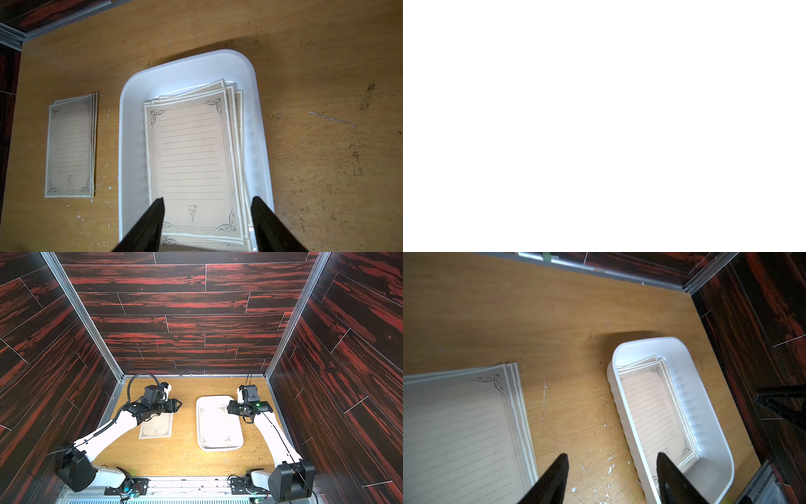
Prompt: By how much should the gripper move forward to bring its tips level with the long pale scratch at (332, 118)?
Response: The long pale scratch at (332, 118) is 14.6 centimetres ahead.

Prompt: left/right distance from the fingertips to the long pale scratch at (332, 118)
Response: 20.4 centimetres right or so.

